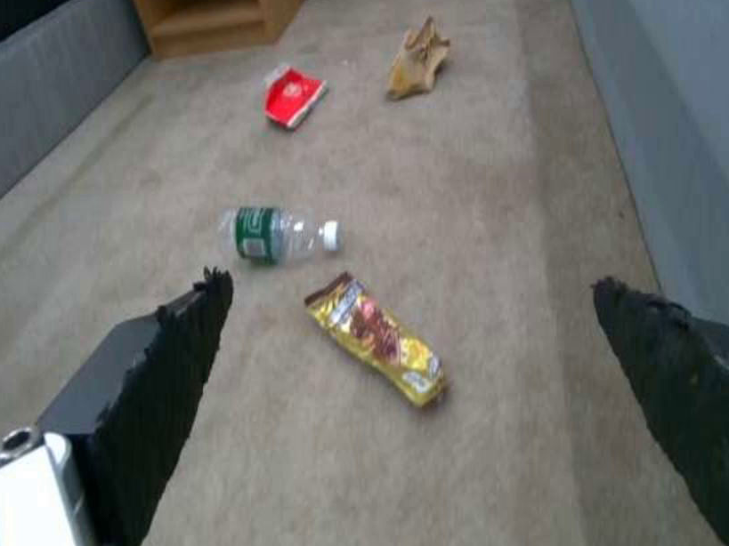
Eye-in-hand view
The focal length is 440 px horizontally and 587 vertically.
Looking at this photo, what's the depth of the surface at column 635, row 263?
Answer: 52.2 cm
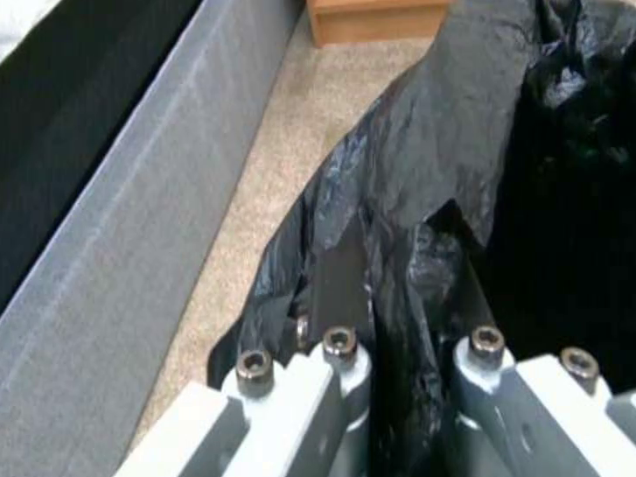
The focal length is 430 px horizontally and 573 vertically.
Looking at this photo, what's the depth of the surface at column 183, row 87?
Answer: 57.5 cm
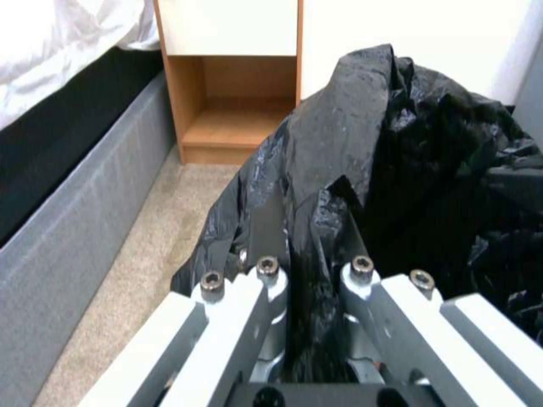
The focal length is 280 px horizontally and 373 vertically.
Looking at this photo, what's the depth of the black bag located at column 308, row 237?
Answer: 10.5 cm
